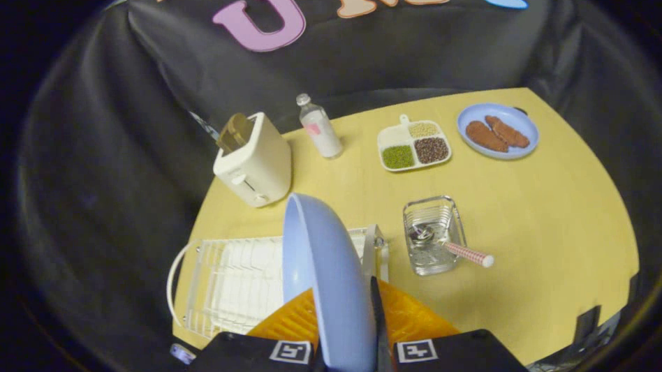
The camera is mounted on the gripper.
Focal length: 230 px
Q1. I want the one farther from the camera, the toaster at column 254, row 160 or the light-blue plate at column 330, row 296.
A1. The toaster

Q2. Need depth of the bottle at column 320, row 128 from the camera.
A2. 50.3 cm

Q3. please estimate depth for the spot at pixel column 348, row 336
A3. 7.0 cm

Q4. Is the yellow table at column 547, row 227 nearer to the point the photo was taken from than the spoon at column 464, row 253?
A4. No

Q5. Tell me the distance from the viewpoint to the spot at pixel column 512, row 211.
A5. 31.9 cm

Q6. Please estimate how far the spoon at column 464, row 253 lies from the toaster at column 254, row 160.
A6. 42.0 cm

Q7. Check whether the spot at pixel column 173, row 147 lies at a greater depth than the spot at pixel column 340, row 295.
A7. Yes

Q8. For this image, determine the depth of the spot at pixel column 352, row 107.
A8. 81.5 cm

